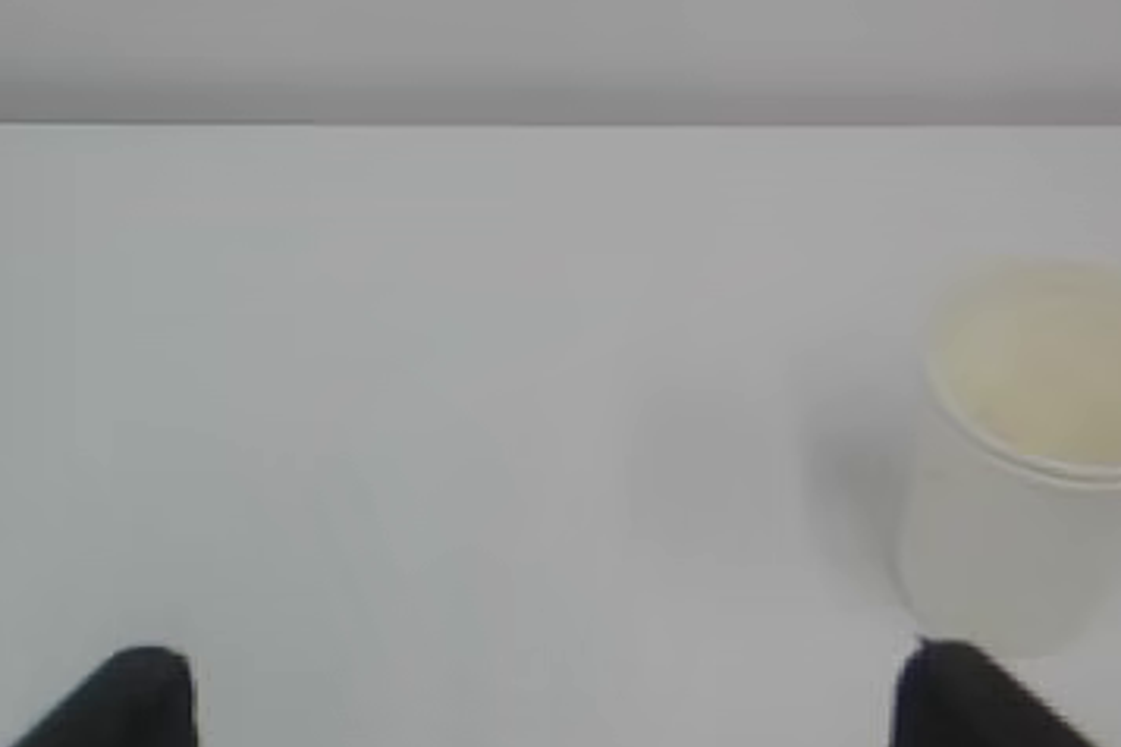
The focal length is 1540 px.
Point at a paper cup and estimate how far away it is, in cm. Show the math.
Position in the image: (1069, 390)
Opposite edges: (1034, 655), (1087, 263)
Apparent size = sqrt((1087 - 1034)^2 + (655 - 263)^2) = 396 px
Actual size ≈ 10.1 cm
Depth = focal length * actual size / apparent size = 1540 * 10.1 / 396 = 39.3 cm
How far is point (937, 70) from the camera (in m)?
0.580
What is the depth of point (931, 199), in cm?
54.7
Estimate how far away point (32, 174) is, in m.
0.553
